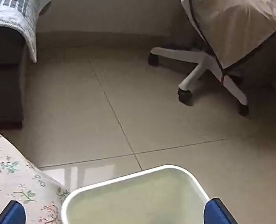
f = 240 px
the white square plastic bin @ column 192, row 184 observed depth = 15.0in
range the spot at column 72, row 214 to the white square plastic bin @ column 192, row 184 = 7.8in
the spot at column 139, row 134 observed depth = 32.7in
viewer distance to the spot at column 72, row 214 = 12.2in
